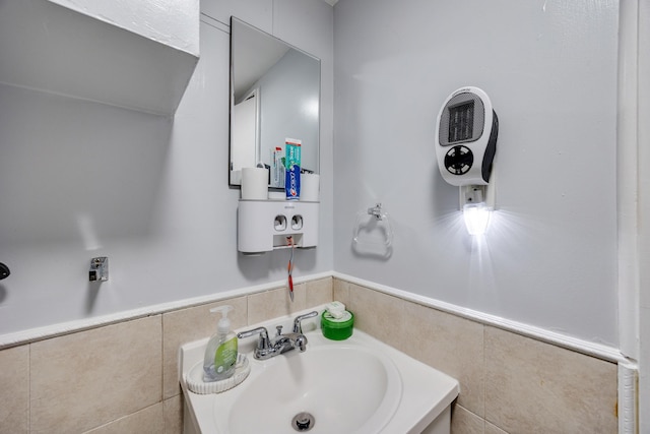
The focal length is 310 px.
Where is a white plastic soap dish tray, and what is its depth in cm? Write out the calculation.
Position in the image: (219, 384)
Opposite edges: (187, 384), (250, 370)
Apparent span = √((250 − 187)² + (384 − 370)²) = 65 px
Actual span ≈ 16.8 cm
Distance from the camera = focal length × actual span ÷ apparent span = 310 × 16.8 ÷ 65 = 80.1 cm
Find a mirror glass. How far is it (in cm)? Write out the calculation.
Position in the image: (271, 103)
Opposite edges: (263, 32), (279, 186)
Apparent span = √((279 − 263)² + (186 − 32)²) = 155 px
Actual span ≈ 50.6 cm
Distance from the camera = focal length × actual span ÷ apparent span = 310 × 50.6 ÷ 155 = 101.2 cm
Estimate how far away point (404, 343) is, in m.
0.963
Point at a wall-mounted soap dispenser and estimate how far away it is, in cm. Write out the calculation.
Position in the image: (276, 225)
Opposite edges: (238, 228), (317, 222)
Apparent span = √((317 − 238)² + (228 − 222)²) = 79 px
Actual span ≈ 24.4 cm
Distance from the camera = focal length × actual span ÷ apparent span = 310 × 24.4 ÷ 79 = 95.7 cm
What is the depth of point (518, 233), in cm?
73.7
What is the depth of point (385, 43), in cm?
102.3
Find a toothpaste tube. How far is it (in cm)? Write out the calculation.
Position in the image: (293, 169)
Opposite edges: (293, 138), (293, 199)
Apparent span = 199 − 138 = 61 px
Actual span ≈ 20.0 cm
Distance from the camera = focal length × actual span ÷ apparent span = 310 × 20.0 ÷ 61 = 101.6 cm
